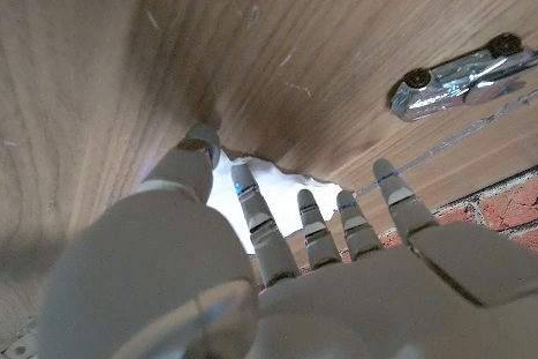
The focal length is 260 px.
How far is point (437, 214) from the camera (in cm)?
48.0
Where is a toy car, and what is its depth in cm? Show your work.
Position in the image: (476, 77)
Endpoints: (462, 56), (480, 101)
Size in the image = √((480 - 462)² + (101 - 56)²) = 48 px
Real size ≈ 2.7 cm
Depth = focal length · real size / size in the image = 260 · 2.7 / 48 = 14.6 cm
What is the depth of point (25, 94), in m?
0.099
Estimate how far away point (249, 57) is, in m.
0.109
